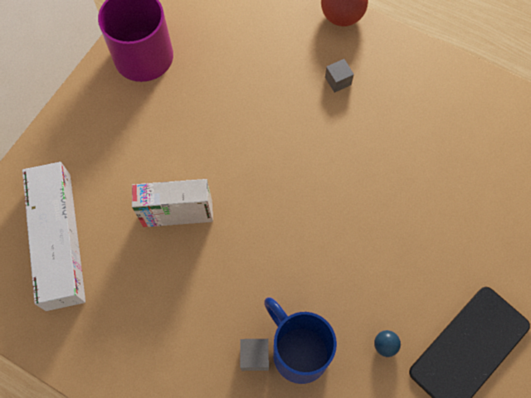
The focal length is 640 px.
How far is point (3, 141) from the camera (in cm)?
138.0
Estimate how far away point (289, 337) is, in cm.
76.6
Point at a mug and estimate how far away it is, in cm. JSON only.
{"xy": [301, 343], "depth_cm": 76.3}
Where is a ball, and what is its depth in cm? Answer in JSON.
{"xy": [387, 343], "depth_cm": 73.6}
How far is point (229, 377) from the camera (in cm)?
75.3
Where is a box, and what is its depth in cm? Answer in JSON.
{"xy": [52, 237], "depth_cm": 77.3}
